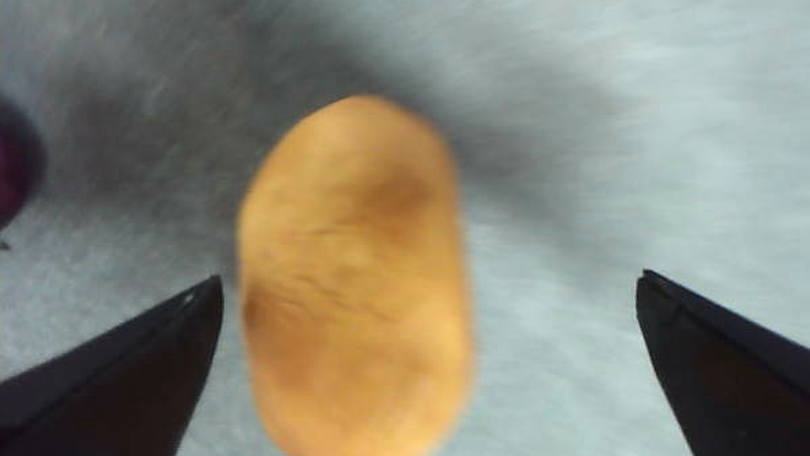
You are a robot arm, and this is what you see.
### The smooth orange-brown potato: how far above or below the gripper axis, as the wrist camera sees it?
down by 0.2 centimetres

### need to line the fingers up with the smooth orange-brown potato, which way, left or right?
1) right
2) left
2

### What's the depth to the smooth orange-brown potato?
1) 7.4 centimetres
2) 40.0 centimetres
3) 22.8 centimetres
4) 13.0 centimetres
4

